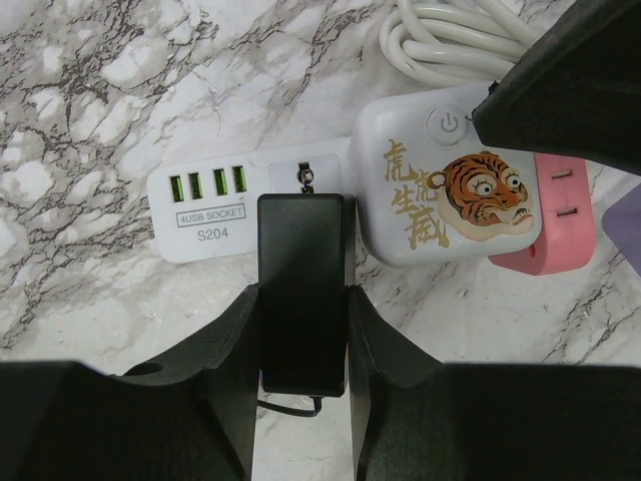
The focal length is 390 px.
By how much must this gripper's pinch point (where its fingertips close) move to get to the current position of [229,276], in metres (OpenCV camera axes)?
(-0.047, -0.001, 0.075)

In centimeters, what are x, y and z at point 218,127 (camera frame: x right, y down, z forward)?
(-5.8, -6.5, 21.8)

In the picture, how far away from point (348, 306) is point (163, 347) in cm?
14.5

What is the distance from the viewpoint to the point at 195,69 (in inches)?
8.50

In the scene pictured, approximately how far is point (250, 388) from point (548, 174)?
4.64 inches

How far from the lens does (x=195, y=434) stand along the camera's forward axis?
2.60 inches

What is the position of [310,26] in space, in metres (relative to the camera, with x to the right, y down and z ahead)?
(-0.007, -0.119, 0.212)

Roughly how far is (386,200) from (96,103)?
186mm

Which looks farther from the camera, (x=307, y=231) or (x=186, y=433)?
(x=307, y=231)

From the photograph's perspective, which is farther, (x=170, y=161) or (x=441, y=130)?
(x=170, y=161)

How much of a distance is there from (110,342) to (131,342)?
1.3 cm

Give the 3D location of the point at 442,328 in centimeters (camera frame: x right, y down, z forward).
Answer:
(6.7, 4.7, 22.3)

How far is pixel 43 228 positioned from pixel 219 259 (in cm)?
10.5

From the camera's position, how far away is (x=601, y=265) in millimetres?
217

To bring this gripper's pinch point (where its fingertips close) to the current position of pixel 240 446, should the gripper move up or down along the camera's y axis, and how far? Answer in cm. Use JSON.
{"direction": "down", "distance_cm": 3.3}

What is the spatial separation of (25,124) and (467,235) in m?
0.245

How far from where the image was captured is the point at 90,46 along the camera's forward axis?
8.53 inches

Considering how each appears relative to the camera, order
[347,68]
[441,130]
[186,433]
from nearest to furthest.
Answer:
[186,433] < [441,130] < [347,68]

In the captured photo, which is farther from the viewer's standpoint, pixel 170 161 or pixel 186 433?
pixel 170 161

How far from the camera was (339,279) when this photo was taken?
131mm

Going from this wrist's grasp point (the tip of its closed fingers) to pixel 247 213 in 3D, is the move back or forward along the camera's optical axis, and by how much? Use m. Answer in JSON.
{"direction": "forward", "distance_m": 0.041}

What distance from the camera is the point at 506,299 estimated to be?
220 millimetres

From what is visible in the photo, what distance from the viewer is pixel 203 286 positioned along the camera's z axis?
0.225 meters

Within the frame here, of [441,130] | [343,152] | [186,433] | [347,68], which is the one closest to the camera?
[186,433]

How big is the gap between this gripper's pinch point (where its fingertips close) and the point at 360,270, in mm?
77

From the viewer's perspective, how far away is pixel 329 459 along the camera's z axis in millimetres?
231

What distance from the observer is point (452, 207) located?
12.7 cm
